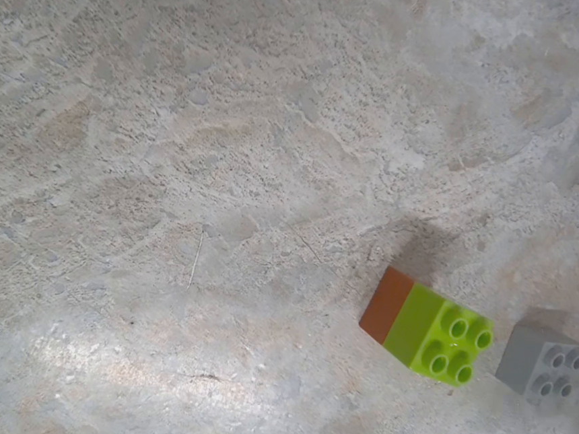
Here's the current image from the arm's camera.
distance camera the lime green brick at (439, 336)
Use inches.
Maybe 7.4 in.

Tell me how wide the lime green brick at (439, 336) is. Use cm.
Roughly 3.7 cm.

